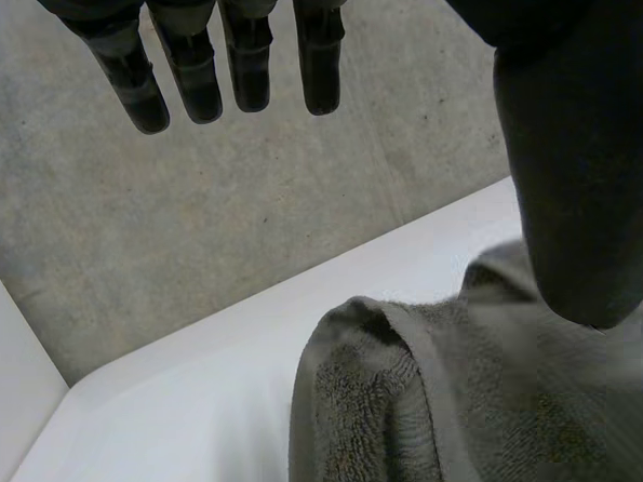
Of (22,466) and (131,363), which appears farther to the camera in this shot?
(131,363)

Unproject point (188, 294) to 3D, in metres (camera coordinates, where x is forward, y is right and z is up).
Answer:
(0.648, -0.202, -0.081)

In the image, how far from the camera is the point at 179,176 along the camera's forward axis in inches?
24.32

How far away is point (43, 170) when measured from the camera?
57.4 centimetres

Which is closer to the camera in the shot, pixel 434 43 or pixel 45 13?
pixel 45 13

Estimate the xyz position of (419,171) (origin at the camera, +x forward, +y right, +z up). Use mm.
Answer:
(710, 165, 117)

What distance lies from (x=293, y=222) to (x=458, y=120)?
12.99 inches

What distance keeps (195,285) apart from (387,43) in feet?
1.575

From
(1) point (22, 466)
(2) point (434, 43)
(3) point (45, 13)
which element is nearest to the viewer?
(1) point (22, 466)

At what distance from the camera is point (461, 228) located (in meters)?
0.614

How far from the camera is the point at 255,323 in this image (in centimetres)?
56.2

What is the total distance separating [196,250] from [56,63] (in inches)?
11.97

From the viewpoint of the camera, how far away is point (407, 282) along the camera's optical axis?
0.518m

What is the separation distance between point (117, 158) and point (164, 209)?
93mm

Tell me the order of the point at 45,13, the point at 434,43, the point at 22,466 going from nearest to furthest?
the point at 22,466 → the point at 45,13 → the point at 434,43

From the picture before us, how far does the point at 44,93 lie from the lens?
559mm

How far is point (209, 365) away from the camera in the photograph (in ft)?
1.615

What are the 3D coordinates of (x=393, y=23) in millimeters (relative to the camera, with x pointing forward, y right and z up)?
(658, 113, 341)

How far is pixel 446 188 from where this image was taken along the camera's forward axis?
727 mm

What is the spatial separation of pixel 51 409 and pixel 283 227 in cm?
39.1

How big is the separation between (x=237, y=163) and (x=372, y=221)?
235 mm

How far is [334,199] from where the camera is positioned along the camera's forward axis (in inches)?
26.80

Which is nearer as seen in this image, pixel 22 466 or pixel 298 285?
pixel 22 466
